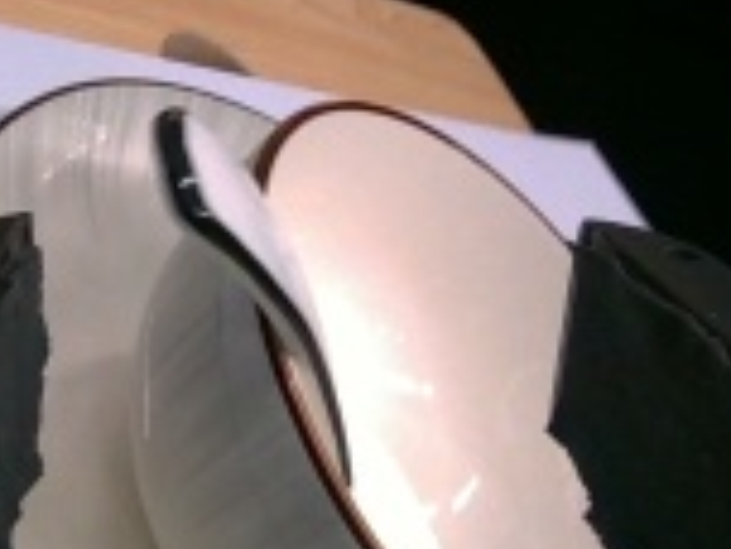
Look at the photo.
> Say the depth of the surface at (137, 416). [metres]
0.16 metres
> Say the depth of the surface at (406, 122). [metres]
0.20 metres
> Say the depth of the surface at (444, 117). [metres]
0.44 metres
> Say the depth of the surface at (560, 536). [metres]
0.20 metres
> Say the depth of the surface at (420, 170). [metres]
0.20 metres
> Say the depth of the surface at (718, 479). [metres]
0.08 metres
